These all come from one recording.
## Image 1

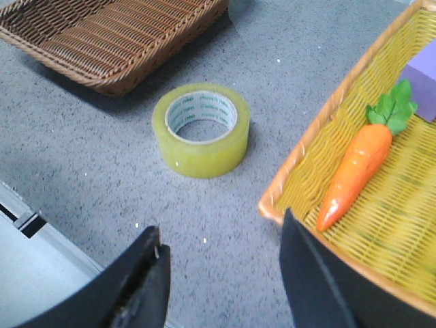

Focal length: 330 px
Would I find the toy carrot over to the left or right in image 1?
right

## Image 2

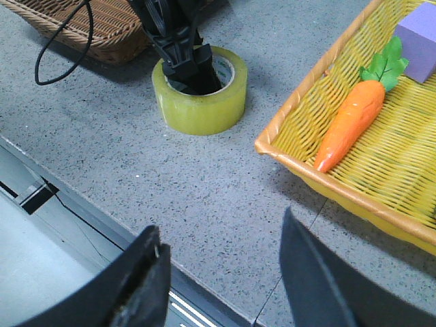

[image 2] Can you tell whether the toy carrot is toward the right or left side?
right

